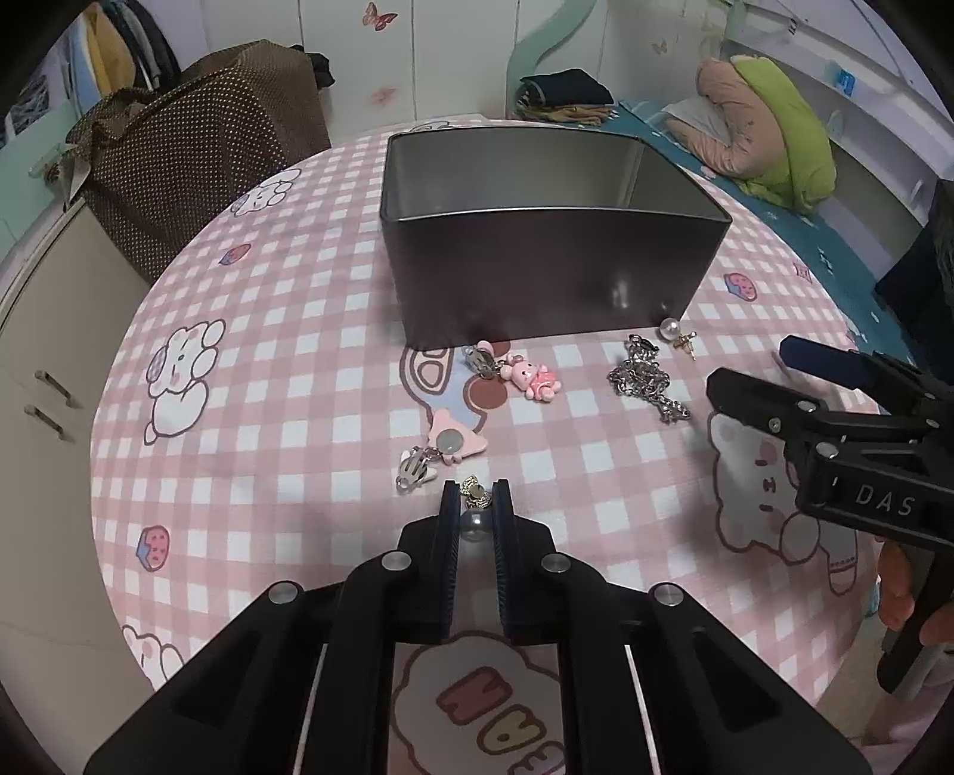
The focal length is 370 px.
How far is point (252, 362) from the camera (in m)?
0.16
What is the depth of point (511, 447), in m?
0.14
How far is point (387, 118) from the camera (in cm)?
111.5
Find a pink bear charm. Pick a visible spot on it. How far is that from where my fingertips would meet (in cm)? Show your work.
Where the fingertips would meet: at (478, 495), depth: about 13.1 cm
Pink bear charm: at (538, 383), depth: about 15.0 cm
Forward = object depth - fingertip depth = 15.0 - 13.1 = 1.9 cm
Right of the fingertips: about 2.4 cm
Down from the fingertips: about -4.1 cm
Straight-line distance = sqrt(forward^2 + right^2 + down^2) = sqrt(1.9^2 + 2.4^2 + (-4.1)^2) = 5.1 cm
